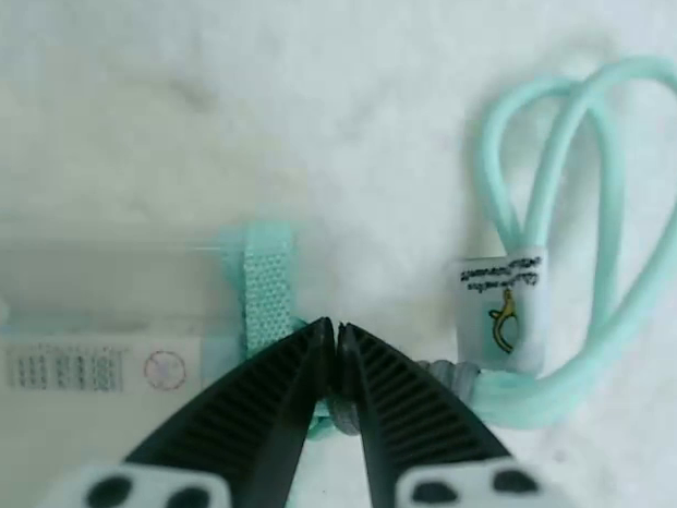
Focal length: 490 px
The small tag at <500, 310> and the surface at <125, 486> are 100mm apart.
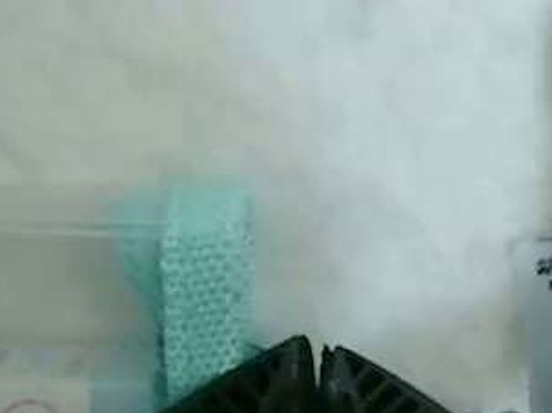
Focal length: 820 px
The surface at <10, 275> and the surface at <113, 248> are 20mm apart.
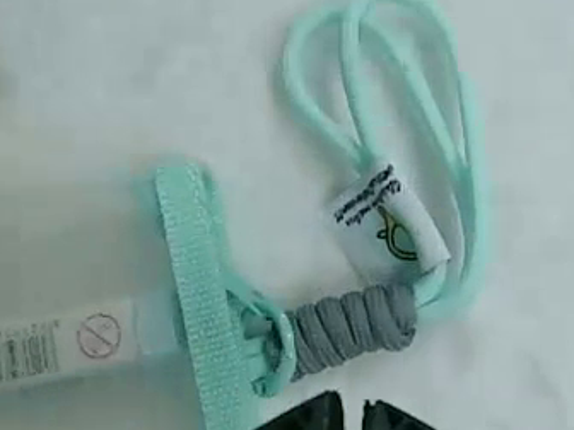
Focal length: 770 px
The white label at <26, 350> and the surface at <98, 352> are 18mm apart.
